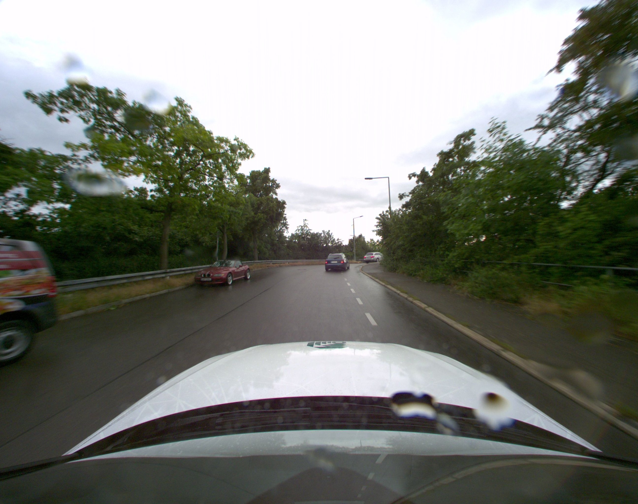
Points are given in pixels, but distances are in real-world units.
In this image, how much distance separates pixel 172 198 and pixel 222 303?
6.12m

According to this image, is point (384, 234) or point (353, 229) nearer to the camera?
point (384, 234)

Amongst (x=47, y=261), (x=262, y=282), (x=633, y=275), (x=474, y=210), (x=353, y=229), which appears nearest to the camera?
(x=47, y=261)

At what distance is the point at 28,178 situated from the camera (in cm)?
731

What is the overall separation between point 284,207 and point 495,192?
21.3 m

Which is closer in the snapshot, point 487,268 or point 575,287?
point 575,287

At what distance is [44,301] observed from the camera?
4.03 metres

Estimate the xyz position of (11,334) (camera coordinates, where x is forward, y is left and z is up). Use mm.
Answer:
(3556, 4644, -1230)

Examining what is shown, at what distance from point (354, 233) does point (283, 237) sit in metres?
13.2

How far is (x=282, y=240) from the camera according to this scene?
3388cm

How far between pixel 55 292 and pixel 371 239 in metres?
56.9

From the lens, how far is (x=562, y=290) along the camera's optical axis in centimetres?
536

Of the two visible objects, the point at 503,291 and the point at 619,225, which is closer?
the point at 619,225

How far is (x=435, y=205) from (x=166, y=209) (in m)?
13.9

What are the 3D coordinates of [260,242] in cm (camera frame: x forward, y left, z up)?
(2999, 788, 105)

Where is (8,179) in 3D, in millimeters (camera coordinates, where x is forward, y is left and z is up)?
(7073, 9338, 2079)

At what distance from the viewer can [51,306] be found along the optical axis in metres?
4.04

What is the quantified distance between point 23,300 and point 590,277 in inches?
407

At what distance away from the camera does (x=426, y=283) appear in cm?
1029

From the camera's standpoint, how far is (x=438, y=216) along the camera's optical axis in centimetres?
1175

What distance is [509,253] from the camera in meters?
7.41

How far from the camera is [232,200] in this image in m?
14.5

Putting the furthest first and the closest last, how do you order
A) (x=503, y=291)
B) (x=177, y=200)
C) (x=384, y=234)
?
1. (x=384, y=234)
2. (x=177, y=200)
3. (x=503, y=291)
